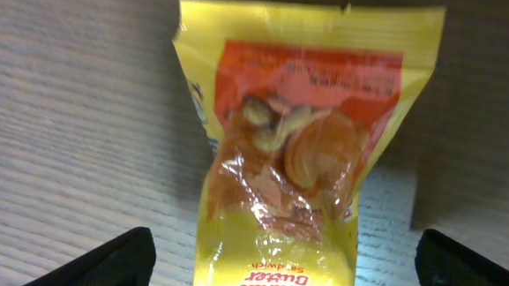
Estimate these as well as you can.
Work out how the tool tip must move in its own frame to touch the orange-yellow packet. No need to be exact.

0 inches to the right, 2 inches up and 0 inches forward

